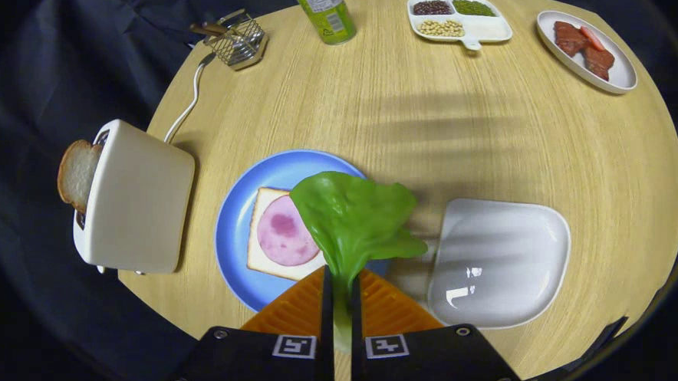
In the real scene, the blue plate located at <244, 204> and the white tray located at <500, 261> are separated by 29.5 cm, point to point.
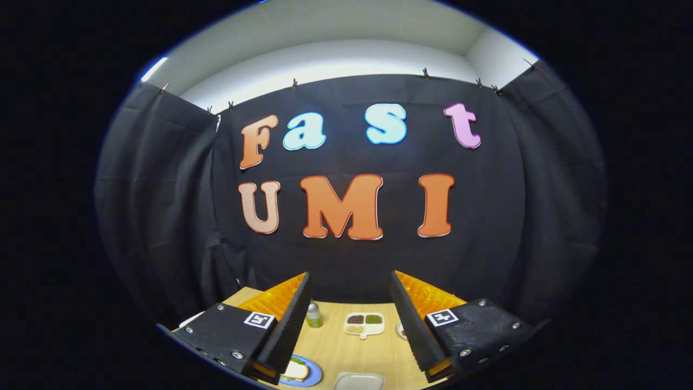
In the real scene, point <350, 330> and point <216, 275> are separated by 94.7 cm, point to point.
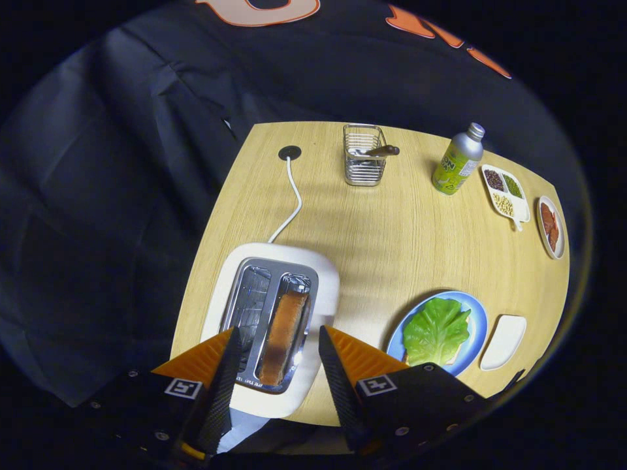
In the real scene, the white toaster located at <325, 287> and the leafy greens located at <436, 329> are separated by 23.7 cm, point to point.
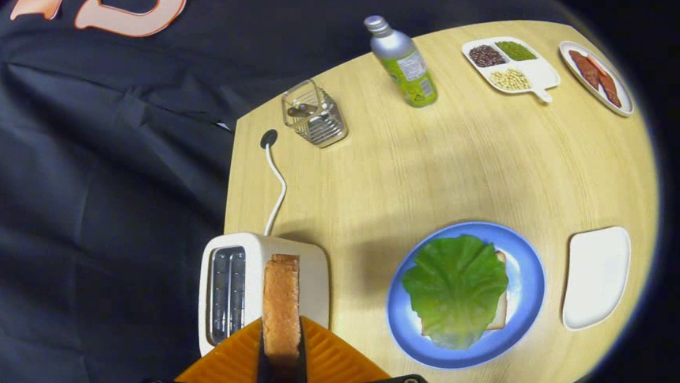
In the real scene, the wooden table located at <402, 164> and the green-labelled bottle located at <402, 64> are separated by 17.6 cm, point to point.
